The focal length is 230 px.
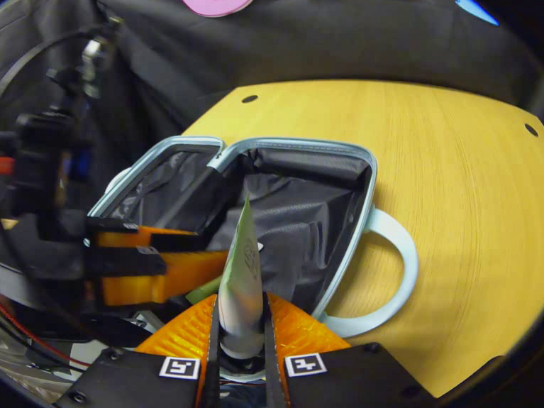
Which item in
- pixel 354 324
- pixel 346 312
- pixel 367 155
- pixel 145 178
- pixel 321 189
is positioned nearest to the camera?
pixel 354 324

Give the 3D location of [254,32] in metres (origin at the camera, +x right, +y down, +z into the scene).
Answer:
(-0.028, -0.590, 0.506)

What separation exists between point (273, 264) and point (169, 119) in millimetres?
914

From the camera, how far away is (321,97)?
553 mm

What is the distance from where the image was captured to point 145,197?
41.6 centimetres

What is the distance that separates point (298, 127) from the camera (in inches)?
19.26

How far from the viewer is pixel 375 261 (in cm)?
26.4

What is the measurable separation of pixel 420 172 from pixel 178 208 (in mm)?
397

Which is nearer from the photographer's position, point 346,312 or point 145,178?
point 346,312

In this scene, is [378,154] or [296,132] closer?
[378,154]

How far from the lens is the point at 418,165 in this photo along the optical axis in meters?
0.33

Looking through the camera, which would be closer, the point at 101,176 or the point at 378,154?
the point at 378,154

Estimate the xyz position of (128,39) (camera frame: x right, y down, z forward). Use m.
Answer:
(-0.547, -0.767, 0.537)

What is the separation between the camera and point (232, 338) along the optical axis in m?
0.10

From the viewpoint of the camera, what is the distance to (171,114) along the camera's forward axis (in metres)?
0.90

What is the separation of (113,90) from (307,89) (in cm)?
73.9

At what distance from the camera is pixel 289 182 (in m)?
0.39

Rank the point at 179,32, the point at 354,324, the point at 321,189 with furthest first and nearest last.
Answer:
1. the point at 179,32
2. the point at 321,189
3. the point at 354,324

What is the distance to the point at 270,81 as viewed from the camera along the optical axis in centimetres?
67.3

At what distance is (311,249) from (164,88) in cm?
93.3

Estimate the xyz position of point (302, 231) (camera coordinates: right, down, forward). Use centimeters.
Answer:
(4.5, 4.5, 32.5)

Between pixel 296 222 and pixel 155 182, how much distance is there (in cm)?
31.6

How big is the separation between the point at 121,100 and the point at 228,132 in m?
0.56
